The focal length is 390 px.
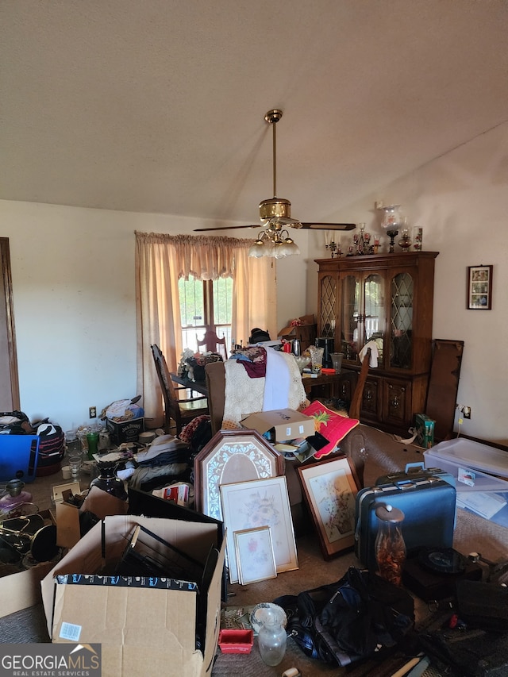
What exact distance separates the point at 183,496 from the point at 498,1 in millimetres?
3186

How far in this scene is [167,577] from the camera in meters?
1.45

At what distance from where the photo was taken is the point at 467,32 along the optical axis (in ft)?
7.66

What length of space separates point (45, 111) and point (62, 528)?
8.16ft

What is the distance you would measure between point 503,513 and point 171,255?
3.83m

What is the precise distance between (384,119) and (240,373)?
2378 millimetres

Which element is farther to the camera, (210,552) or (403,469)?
(403,469)

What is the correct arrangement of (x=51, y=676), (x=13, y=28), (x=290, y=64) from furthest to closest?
(x=290, y=64)
(x=13, y=28)
(x=51, y=676)

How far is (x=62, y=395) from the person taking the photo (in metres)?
4.03

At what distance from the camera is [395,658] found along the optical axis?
1.42 m

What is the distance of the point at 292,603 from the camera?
168 cm

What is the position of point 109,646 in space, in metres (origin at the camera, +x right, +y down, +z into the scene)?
(-0.44, 0.93, 1.19)

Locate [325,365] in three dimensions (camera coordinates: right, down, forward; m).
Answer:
(0.72, 0.27, 3.93)

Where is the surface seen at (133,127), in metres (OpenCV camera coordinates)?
(-0.86, -1.51, 2.81)

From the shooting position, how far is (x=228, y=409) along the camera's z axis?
2504mm

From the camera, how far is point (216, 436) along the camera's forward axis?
201cm

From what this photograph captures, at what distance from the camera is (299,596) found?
1.63 metres

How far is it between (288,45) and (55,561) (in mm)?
2883

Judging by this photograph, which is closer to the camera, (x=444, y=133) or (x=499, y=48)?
(x=499, y=48)

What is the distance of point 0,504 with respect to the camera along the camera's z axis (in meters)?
2.29

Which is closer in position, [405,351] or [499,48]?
[499,48]

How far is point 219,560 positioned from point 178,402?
243 centimetres

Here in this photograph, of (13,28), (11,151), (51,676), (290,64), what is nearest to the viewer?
(51,676)
